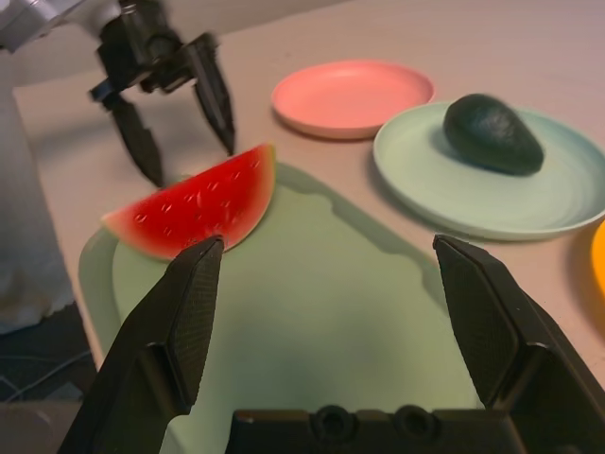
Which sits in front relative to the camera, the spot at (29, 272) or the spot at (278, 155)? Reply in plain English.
Between the spot at (29, 272) and the spot at (278, 155), the one more in the foreground is the spot at (278, 155).

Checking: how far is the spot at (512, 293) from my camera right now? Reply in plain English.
The scene depth at the spot at (512, 293) is 90 millimeters.

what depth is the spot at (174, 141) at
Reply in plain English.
Seen from the camera, the spot at (174, 141) lies at a depth of 446 millimeters.

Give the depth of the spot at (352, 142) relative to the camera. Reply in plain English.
The camera's distance to the spot at (352, 142) comes out to 409 millimeters.

